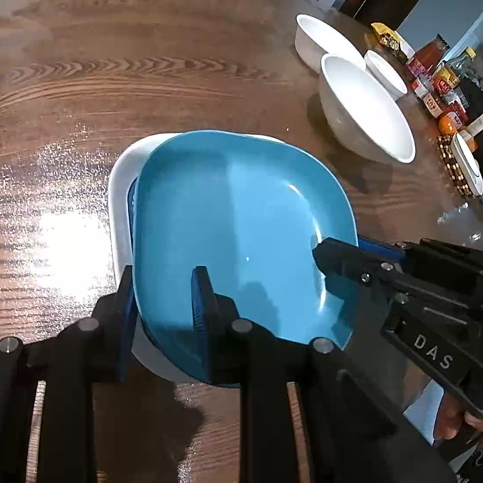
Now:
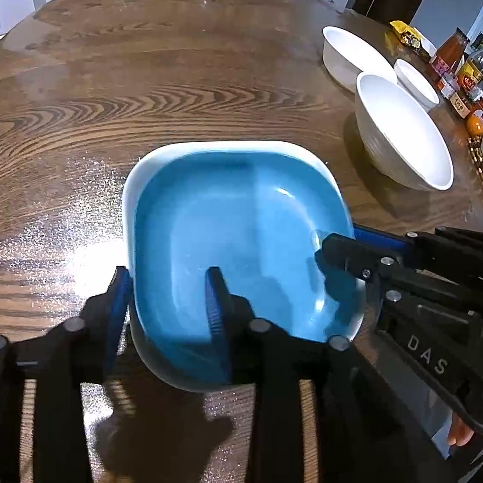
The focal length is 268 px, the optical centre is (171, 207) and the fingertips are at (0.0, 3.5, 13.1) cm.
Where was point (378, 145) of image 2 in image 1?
[341, 121]
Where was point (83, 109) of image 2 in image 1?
[63, 67]
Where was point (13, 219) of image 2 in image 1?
out of view
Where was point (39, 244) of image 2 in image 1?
[11, 181]
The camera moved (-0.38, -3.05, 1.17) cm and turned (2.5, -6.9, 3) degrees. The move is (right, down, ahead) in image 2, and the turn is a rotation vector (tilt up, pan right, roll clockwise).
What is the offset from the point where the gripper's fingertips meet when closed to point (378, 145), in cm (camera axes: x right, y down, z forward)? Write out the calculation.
In image 1: (341, 121)
Lens distortion: too large to triangulate
Depth by eye ~ 16.6 cm
Right of the camera ~ 16.9 cm
Down from the camera ~ -5.0 cm
From the fingertips = (right, down, depth) - fingertips = (16.9, -5.0, 16.6) - (0.0, 3.5, 13.1) = (16.9, -8.5, 3.5) cm
Would closing now pinch that exact spot? no
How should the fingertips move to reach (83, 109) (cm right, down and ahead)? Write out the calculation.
In image 1: (63, 67)
Lens distortion: too large to triangulate
Depth by eye ~ 21.4 cm
Right of the camera ~ -7.7 cm
Down from the camera ~ -8.5 cm
From the fingertips = (right, down, depth) - fingertips = (-7.7, -8.5, 21.4) - (0.0, 3.5, 13.1) = (-7.7, -12.0, 8.3) cm
Would closing now pinch that exact spot? no
